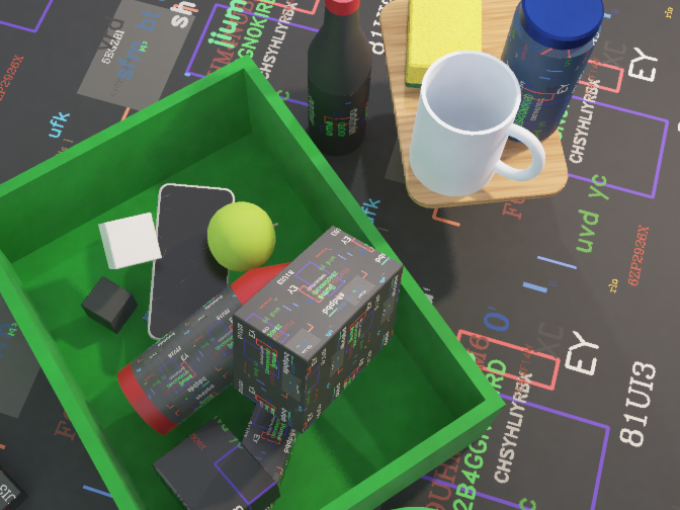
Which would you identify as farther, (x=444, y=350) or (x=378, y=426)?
(x=378, y=426)

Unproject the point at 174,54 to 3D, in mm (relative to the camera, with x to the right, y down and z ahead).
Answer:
(-181, -220, 1032)

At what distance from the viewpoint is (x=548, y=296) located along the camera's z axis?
0.93 meters

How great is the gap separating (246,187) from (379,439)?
0.29 meters

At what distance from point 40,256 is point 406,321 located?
1.211 ft

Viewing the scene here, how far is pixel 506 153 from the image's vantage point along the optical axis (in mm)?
841

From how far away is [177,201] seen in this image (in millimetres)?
876

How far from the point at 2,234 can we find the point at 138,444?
0.23 m

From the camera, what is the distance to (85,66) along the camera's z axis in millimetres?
1023

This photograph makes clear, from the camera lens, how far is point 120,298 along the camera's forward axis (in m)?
0.88

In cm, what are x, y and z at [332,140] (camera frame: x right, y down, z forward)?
(-0.8, -11.6, 95.6)

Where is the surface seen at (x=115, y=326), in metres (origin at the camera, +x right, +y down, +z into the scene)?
(-0.211, 0.067, 0.886)

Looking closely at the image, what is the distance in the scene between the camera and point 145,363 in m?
0.80

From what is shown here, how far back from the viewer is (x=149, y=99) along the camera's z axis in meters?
1.01

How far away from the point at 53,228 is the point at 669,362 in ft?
1.99

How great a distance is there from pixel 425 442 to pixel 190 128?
1.254ft

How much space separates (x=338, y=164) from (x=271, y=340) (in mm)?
338

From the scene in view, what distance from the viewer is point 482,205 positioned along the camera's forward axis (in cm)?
96.7

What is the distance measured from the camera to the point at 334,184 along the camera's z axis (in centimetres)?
83.8
